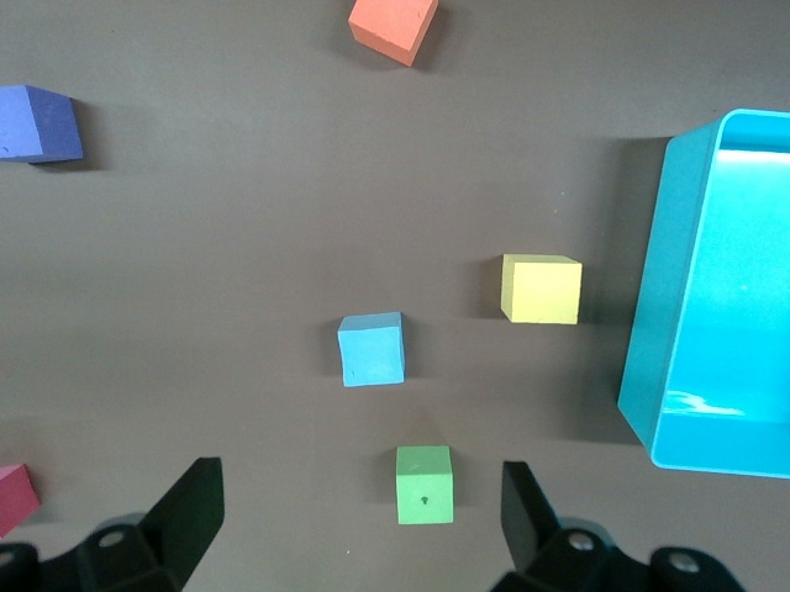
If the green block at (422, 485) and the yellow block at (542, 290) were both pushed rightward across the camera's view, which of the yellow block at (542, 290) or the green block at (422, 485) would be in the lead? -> the yellow block
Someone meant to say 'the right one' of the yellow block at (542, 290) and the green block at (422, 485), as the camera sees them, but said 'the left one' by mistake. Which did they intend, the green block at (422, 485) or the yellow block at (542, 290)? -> the yellow block
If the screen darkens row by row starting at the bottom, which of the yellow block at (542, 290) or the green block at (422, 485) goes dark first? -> the green block
